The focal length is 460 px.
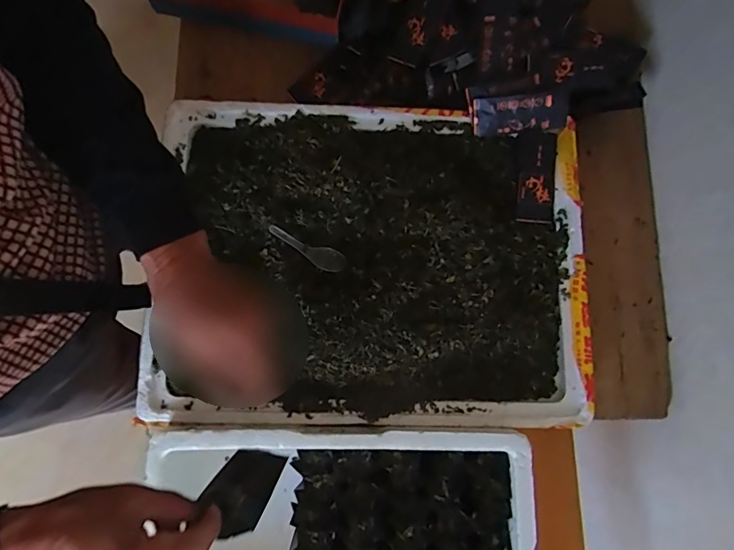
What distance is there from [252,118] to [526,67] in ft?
1.329

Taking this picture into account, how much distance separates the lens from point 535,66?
2.264 feet

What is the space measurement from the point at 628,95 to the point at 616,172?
113 mm

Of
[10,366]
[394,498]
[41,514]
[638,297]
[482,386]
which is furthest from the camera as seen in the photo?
[638,297]

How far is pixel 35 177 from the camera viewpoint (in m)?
0.345

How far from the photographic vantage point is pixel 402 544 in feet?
1.838

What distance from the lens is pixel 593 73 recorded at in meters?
0.685

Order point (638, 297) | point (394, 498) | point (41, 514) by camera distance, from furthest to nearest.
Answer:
point (638, 297) → point (394, 498) → point (41, 514)

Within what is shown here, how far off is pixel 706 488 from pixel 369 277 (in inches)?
21.10

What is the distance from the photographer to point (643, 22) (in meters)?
0.767

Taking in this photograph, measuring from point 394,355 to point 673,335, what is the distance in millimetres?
431

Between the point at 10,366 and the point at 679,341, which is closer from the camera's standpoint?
the point at 10,366

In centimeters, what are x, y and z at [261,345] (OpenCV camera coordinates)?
(-8.3, 5.6, 36.7)

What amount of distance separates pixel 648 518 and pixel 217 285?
760 mm

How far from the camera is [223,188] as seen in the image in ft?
2.148

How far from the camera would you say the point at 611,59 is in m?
0.741

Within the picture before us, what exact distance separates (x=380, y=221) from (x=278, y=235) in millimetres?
140

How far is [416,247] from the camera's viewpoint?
631 millimetres

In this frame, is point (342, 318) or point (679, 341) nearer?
point (342, 318)

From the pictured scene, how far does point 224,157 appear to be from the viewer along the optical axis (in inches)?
26.30

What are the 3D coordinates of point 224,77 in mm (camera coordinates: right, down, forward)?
(-218, -302, 711)

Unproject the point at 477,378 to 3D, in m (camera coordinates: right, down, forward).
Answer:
(0.151, 0.142, 0.636)

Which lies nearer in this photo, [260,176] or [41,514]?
[41,514]
